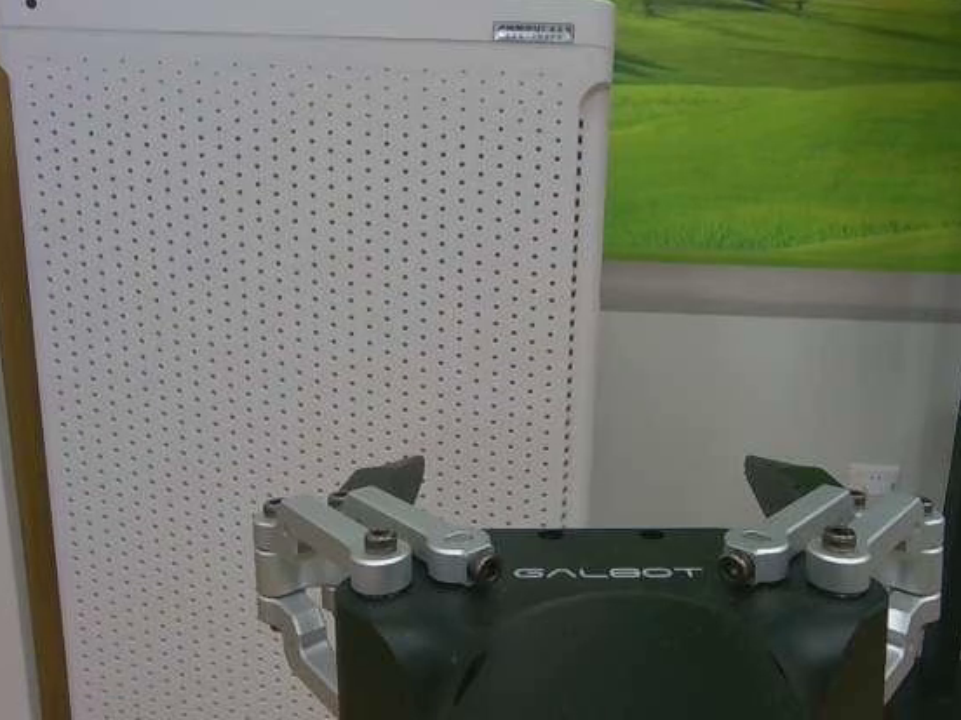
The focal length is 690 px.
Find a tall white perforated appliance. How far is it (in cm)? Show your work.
Position in the image: (314, 206)
Endpoints: (37, 350), (592, 350)
Apparent size = 592 - 37 = 555 px
Actual size ~ 53.9 cm
Distance = focal length * actual size / apparent size = 690 * 53.9 / 555 = 67.0 cm
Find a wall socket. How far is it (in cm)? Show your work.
Position in the image: (887, 477)
Endpoints: (848, 479), (899, 479)
Apparent size = 899 - 848 = 51 px
Actual size ~ 8.7 cm
Distance = focal length * actual size / apparent size = 690 * 8.7 / 51 = 117.7 cm
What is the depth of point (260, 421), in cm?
66.8
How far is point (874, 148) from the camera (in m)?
1.102
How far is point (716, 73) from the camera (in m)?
1.092
